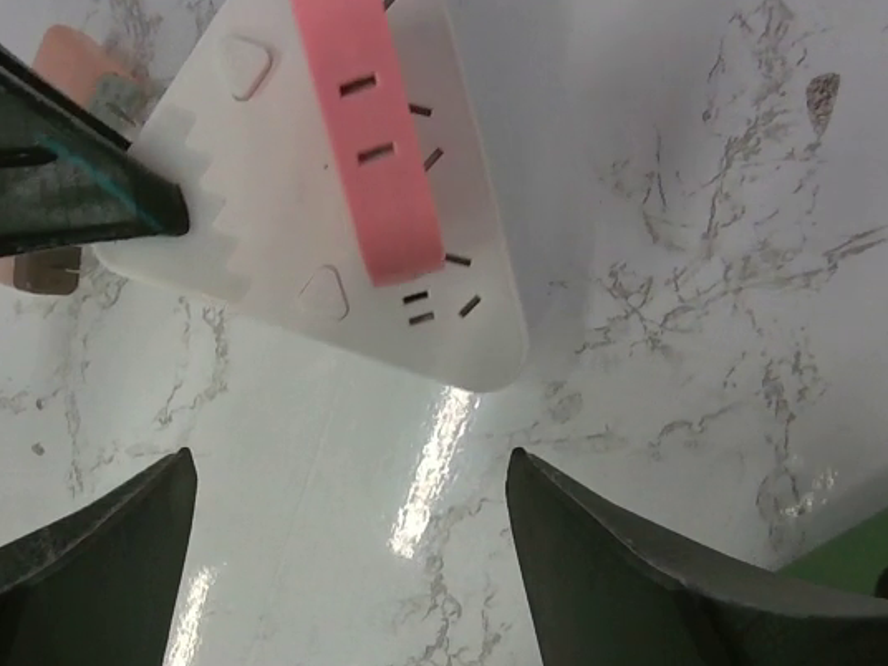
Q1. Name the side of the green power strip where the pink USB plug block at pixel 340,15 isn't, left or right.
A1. right

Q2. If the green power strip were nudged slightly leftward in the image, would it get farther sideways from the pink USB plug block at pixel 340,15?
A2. no

